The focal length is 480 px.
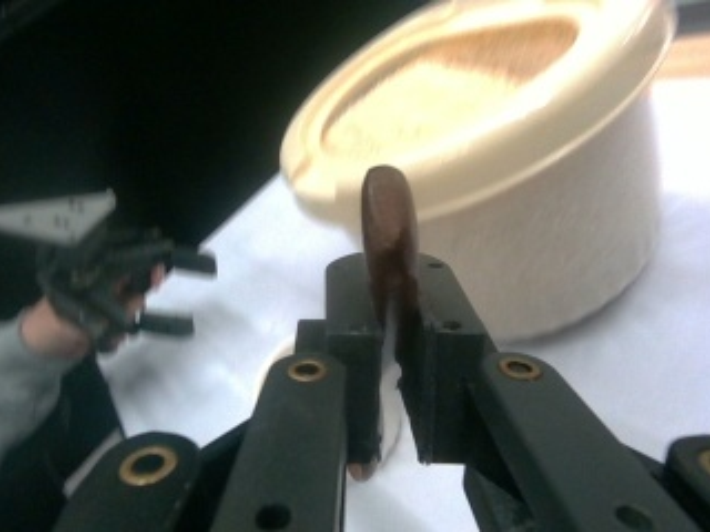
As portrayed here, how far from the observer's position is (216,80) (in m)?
1.244

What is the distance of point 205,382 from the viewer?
0.420 meters

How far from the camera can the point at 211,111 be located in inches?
49.56

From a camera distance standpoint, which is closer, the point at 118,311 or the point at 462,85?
the point at 462,85

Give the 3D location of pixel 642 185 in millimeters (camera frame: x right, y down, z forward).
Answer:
(136, -38, 230)

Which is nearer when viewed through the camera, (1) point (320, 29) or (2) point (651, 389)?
(2) point (651, 389)

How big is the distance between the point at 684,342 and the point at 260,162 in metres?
1.250

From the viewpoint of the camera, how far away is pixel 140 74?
1135 millimetres

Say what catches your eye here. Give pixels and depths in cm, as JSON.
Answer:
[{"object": "tub", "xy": [509, 156], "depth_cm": 18.4}, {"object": "spoon", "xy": [387, 236], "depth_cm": 8.3}]

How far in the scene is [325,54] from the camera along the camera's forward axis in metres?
1.365

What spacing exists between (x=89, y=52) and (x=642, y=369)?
122.4cm

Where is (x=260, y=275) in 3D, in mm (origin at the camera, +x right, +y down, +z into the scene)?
(-98, 10, 499)

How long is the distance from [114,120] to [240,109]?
323 millimetres

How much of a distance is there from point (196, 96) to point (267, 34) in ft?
0.846

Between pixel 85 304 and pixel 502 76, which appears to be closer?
pixel 502 76

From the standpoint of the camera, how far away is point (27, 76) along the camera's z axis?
3.293 ft

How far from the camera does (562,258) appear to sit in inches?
8.92

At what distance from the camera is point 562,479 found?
0.169 ft
